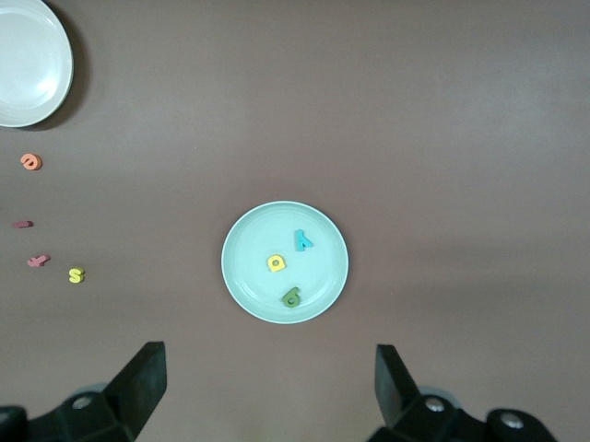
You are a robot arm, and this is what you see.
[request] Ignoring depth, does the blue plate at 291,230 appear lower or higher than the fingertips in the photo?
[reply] The blue plate at 291,230 is higher in the photo.
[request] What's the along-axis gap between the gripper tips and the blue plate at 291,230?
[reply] Looks like 16.0 inches.
